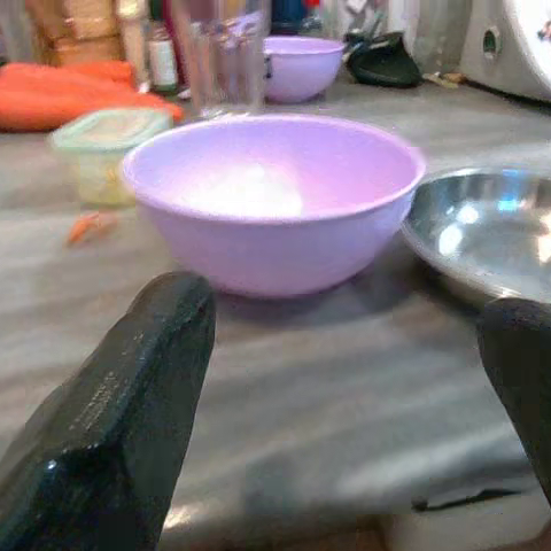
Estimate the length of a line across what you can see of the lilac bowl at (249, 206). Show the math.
Real size ≈ 11.9 cm
Edge pixels: (141, 206), (410, 206)
Apparent size = 410 - 141 = 269 px
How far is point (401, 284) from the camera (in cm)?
24.6
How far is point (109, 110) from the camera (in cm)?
35.0
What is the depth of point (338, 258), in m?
0.200
